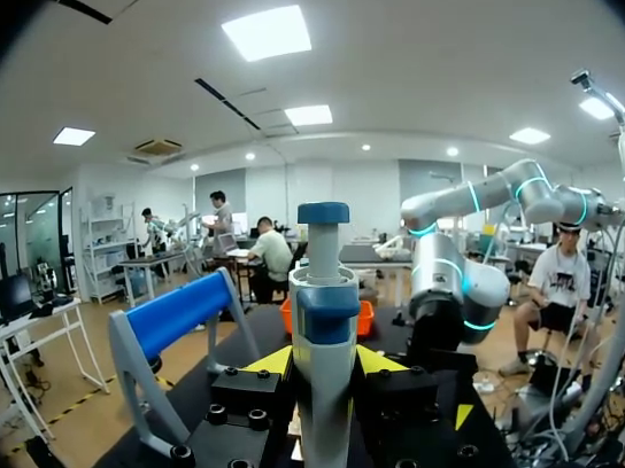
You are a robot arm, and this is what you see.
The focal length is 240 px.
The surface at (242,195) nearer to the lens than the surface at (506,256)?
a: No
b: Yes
a

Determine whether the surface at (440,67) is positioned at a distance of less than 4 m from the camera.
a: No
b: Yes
b

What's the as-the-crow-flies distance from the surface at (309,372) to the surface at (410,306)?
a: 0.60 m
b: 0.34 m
b

